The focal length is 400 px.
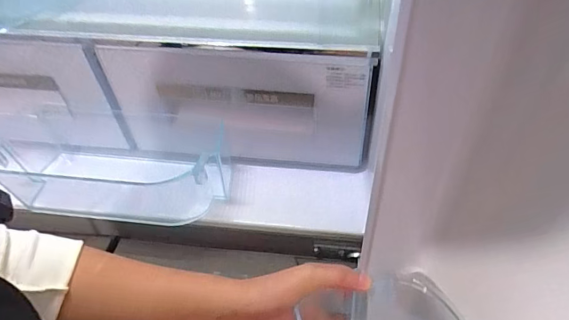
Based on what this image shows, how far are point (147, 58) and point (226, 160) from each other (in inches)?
7.41

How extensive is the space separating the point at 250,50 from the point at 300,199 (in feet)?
0.724

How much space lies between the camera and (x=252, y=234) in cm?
57.5

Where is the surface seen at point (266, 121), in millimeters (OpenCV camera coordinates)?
(-24, -54, 559)

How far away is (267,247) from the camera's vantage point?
1.919ft

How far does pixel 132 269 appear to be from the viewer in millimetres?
351

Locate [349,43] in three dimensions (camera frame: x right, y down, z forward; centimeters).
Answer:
(7.7, -13.8, 46.8)

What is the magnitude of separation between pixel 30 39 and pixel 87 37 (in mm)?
82

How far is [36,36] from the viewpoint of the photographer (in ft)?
1.737

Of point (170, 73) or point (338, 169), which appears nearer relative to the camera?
point (170, 73)

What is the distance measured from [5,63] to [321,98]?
43.3 cm

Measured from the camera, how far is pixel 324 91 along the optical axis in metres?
0.498

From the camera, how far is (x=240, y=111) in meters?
0.552

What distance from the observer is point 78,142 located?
659 millimetres

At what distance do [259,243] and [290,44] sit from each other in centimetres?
28.5

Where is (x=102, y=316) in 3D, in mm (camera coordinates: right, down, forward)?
(-147, 127, 338)

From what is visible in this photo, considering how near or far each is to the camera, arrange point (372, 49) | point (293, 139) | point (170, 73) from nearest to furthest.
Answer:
point (372, 49) → point (170, 73) → point (293, 139)

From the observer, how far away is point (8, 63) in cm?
57.1

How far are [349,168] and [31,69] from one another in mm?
461

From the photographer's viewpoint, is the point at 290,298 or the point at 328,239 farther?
the point at 328,239

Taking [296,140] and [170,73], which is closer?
[170,73]

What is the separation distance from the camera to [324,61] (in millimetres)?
466

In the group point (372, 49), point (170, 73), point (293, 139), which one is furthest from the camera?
point (293, 139)
